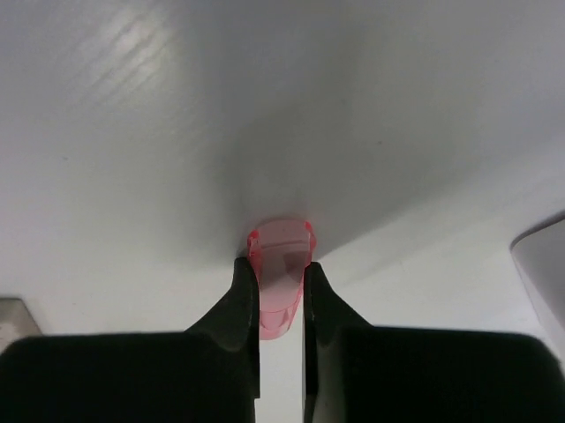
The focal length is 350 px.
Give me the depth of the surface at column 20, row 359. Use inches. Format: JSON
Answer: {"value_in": 1.2}
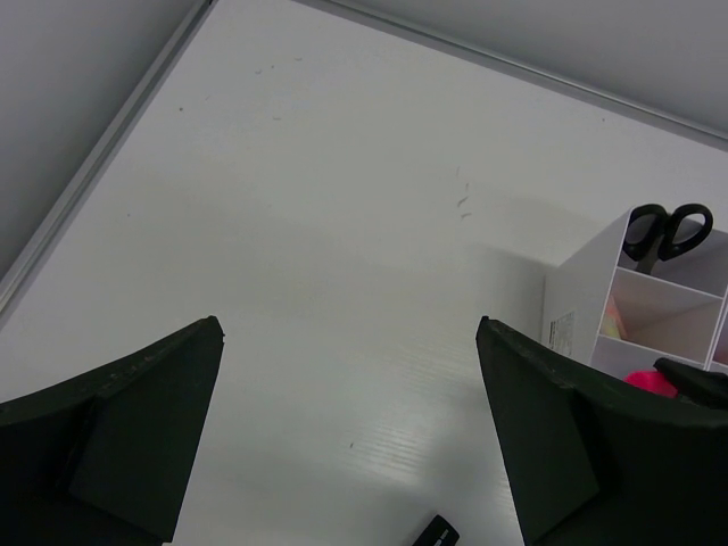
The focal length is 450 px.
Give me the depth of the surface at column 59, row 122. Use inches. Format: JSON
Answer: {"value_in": 18.6}
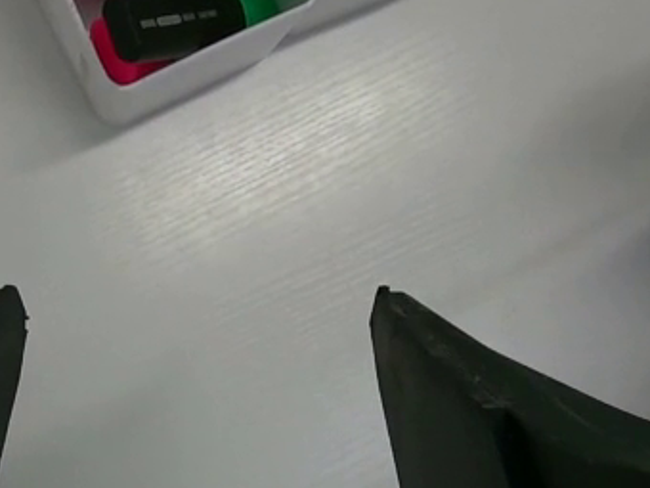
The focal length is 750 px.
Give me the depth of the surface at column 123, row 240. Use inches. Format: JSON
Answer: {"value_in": 13.1}
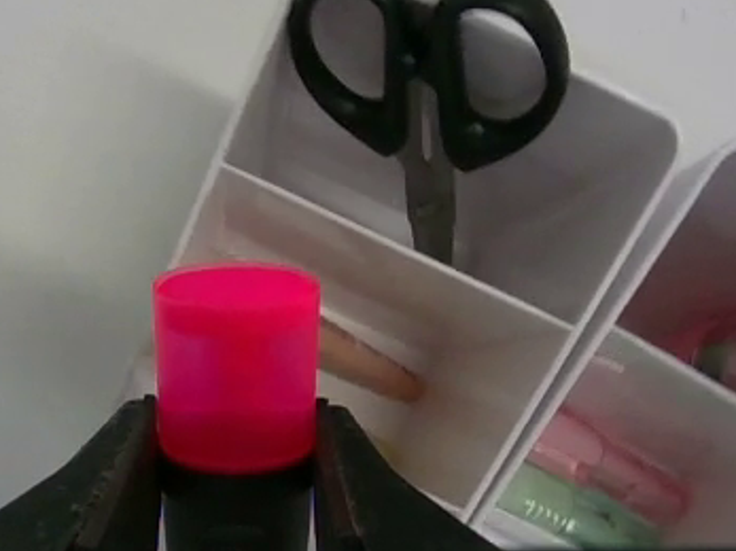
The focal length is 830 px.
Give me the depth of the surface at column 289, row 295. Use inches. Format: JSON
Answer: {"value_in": 4.8}
